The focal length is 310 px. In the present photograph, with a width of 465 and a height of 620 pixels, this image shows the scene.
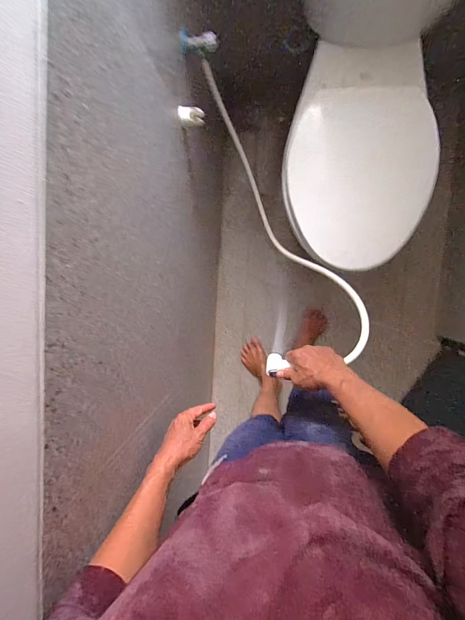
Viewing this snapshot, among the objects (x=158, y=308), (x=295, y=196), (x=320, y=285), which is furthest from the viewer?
(x=320, y=285)

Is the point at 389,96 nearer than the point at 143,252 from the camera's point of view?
No

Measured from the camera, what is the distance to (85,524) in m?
0.366

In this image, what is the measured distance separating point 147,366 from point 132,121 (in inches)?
14.17

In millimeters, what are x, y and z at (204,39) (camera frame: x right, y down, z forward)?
(-53, -519, 591)

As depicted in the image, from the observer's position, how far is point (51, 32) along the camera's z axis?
0.262 meters

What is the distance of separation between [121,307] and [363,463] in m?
0.401

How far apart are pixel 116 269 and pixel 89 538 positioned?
1.089 ft

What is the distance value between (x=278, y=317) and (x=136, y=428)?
0.702 meters

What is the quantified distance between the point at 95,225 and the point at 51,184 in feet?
0.240

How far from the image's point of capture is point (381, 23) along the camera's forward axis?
0.669 meters

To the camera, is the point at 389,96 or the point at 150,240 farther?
the point at 389,96

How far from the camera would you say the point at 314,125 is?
76.0 centimetres

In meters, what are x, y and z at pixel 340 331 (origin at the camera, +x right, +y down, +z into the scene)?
(0.359, 0.071, 1.025)

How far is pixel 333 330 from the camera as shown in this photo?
3.408ft

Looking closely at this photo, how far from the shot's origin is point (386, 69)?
2.296ft

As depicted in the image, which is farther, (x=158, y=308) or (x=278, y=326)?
(x=278, y=326)

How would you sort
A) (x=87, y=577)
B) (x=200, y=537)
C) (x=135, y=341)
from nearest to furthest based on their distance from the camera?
(x=200, y=537)
(x=87, y=577)
(x=135, y=341)

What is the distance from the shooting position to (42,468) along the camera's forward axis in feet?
0.944

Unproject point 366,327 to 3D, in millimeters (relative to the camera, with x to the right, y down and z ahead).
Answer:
(250, 34, 574)

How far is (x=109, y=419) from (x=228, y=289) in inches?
29.87

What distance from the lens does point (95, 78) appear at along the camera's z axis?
0.327 meters

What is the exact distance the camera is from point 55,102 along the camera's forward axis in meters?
0.273
